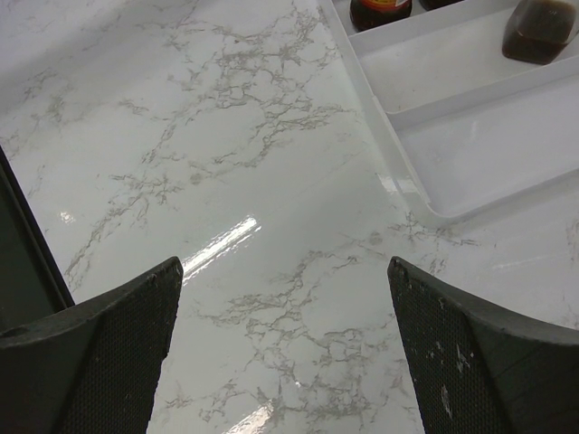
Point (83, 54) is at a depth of 43.1 centimetres.
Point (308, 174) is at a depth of 36.5 centimetres.
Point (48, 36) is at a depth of 44.3 centimetres.
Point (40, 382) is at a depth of 6.5 centimetres.
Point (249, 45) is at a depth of 41.4 centimetres.
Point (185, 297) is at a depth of 34.2 centimetres.
